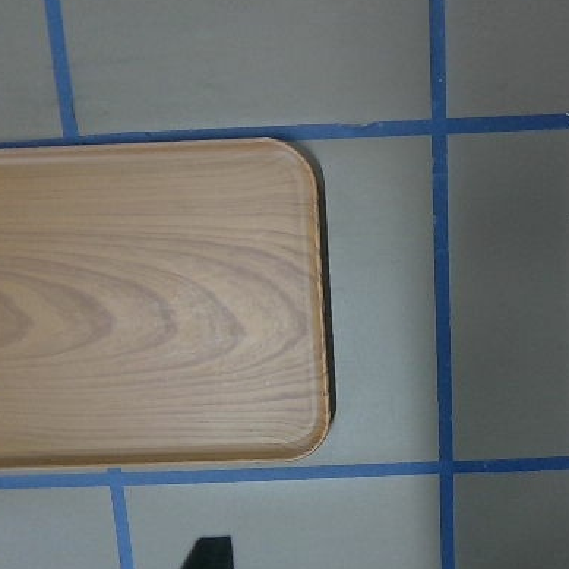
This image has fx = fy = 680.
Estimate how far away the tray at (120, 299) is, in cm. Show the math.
Physical span ≈ 22.5 cm
Edges: (113, 145), (121, 462)
Apparent span = √((121 - 113)² + (462 - 145)²) = 317 px
Distance = focal length × physical span / apparent span = 680 × 22.5 / 317 = 48.3 cm
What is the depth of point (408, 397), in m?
0.48
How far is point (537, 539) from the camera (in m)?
0.51
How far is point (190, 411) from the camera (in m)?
0.49
